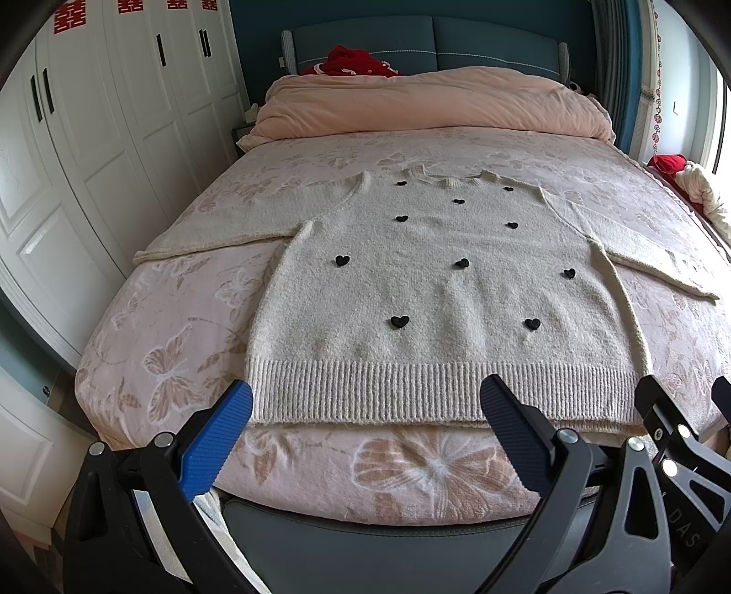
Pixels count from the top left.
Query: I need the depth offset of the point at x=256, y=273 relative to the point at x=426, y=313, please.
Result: 0.085 metres.
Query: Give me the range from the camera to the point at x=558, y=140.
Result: 0.838 metres.
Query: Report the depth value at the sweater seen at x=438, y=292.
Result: 0.319 metres.
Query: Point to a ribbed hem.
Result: x=438, y=389
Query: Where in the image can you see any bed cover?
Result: x=173, y=320
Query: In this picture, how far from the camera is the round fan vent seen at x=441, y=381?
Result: No round fan vent visible.
